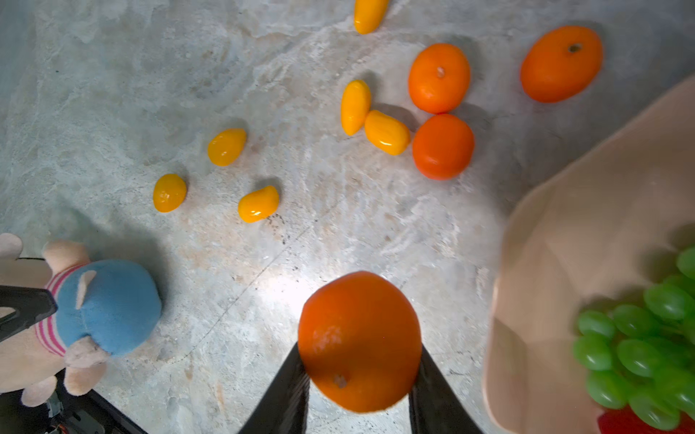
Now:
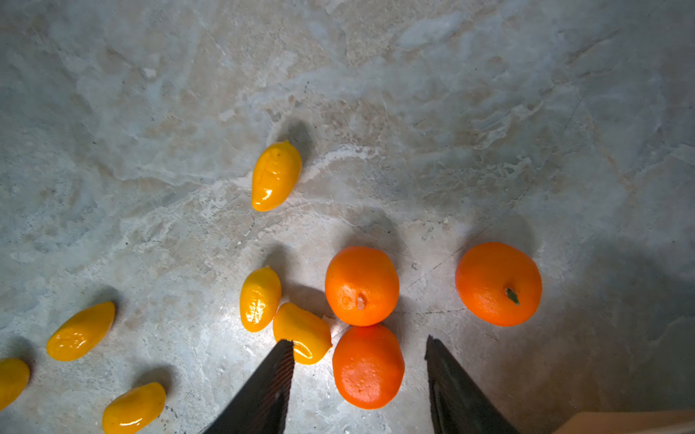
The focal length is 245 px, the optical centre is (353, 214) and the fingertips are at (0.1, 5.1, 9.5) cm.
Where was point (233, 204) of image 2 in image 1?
[334, 44]
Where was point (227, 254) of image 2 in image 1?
[328, 85]
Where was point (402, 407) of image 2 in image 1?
[470, 207]
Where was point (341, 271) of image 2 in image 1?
[423, 59]
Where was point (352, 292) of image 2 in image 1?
[432, 65]
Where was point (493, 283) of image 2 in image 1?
[554, 50]
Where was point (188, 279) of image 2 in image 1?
[298, 108]
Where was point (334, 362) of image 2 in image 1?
[414, 147]
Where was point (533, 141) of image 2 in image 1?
out of view
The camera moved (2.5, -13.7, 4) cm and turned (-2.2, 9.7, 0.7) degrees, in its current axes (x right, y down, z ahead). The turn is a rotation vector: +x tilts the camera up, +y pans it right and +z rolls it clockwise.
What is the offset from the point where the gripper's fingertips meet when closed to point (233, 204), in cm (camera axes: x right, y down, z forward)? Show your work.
Same point in image 1: (334, 44)
Lens distortion: small, but non-square pixels can throw off triangulation
Estimated depth ≈ 15.8 cm
Right of the camera = (x - centre x) · depth / focal length = (233 - 353) · 15.8 / 245 = -7.7 cm
Down from the camera = (y - centre y) · depth / focal length = (204 - 214) · 15.8 / 245 = -0.6 cm
From the fingertips = (right, down, depth) - fingertips = (-7.7, -0.6, 15.8) - (0.1, 5.1, 9.5) = (-7.8, -5.7, 6.3) cm
If I closed now, would that point be between the fingertips? no
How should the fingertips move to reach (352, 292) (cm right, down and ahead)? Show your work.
Same point in image 1: (432, 65)
Lens distortion: small, but non-square pixels can throw off triangulation
Estimated depth ≈ 13.0 cm
Right of the camera ≈ 0.0 cm
Down from the camera ≈ 3.9 cm
From the fingertips = (right, down, depth) - fingertips = (0.0, 3.9, 13.0) - (0.1, 5.1, 9.5) = (-0.1, -1.2, 3.5) cm
If I closed now, would that point be between the fingertips? no
